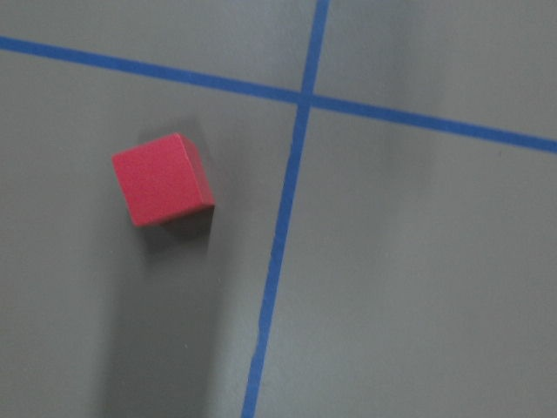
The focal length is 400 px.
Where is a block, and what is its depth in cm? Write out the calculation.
Location: (161, 176)
Endpoints: (150, 142), (175, 218)
Apparent span = √((175 - 150)² + (218 - 142)²) = 80 px
Actual span ≈ 5.4 cm
Distance = focal length × actual span / apparent span = 400 × 5.4 / 80 = 27.0 cm
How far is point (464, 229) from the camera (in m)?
0.325
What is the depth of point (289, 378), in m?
0.325
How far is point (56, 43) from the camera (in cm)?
31.9
